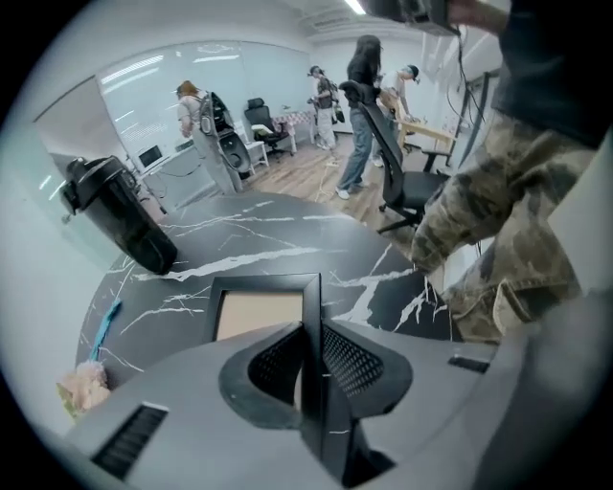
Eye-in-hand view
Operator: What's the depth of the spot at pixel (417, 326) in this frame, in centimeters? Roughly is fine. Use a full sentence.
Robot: The spot at pixel (417, 326) is at a depth of 12 cm.
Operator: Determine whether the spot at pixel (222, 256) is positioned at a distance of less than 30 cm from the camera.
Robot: yes
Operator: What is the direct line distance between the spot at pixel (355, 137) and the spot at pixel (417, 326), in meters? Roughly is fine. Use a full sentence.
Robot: Taking depth into account, the spot at pixel (355, 137) and the spot at pixel (417, 326) are 1.51 m apart.
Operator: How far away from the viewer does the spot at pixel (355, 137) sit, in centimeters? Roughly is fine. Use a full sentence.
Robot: Relative to the camera, the spot at pixel (355, 137) sits at a depth of 111 cm.
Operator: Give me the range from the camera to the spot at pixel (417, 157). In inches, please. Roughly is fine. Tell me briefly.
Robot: The spot at pixel (417, 157) sits 90 in from the camera.
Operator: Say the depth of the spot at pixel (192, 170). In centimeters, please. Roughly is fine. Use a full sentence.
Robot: From where the picture was taken, the spot at pixel (192, 170) is about 145 cm away.
